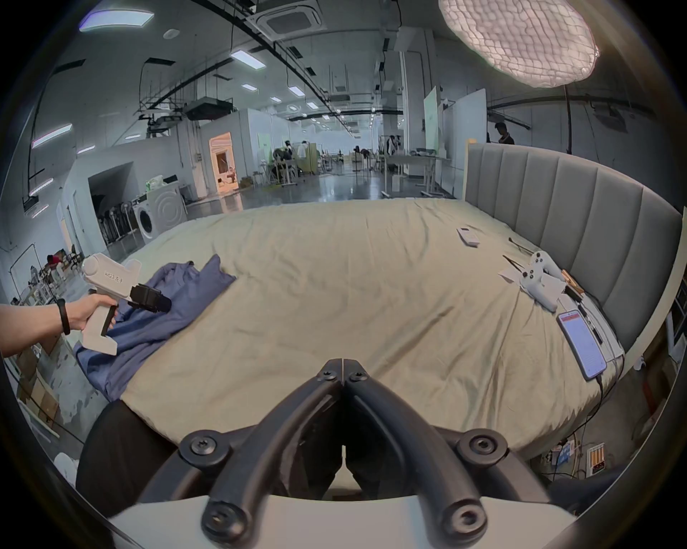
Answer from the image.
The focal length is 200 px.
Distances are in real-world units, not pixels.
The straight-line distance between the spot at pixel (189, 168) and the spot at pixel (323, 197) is 5.82 m.
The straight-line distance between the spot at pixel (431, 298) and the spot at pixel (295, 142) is 7.57 m.
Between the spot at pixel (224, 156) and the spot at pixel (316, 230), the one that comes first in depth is the spot at pixel (316, 230).
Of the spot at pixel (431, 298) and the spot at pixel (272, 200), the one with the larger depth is the spot at pixel (272, 200).
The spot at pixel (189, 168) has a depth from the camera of 5.20 m.
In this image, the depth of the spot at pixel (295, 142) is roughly 6.02 m.
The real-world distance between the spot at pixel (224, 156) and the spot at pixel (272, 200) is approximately 4.24 m.
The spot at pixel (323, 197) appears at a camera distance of 3.59 m.
